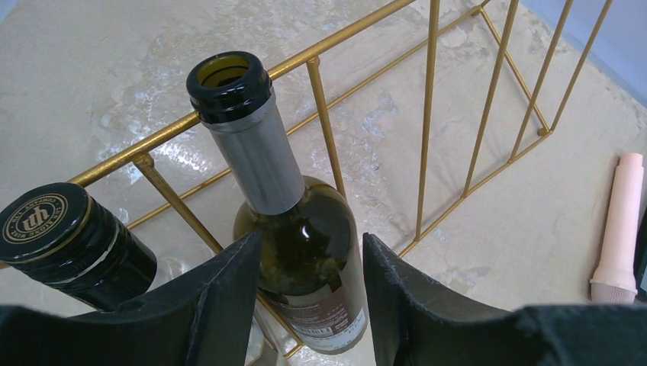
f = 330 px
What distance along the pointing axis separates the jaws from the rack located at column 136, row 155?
About 14 mm, forward only.
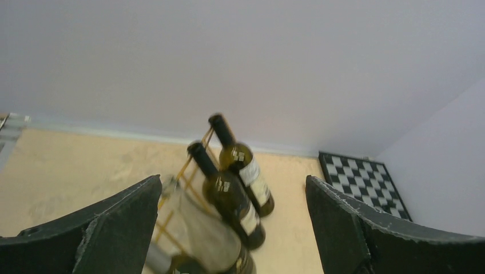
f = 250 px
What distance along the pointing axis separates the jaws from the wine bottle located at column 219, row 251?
About 54 mm, forward only.
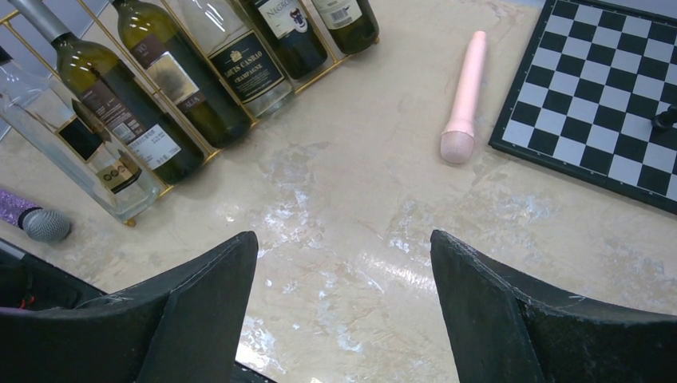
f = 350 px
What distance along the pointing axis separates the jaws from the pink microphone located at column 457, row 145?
About 294 mm, forward only.
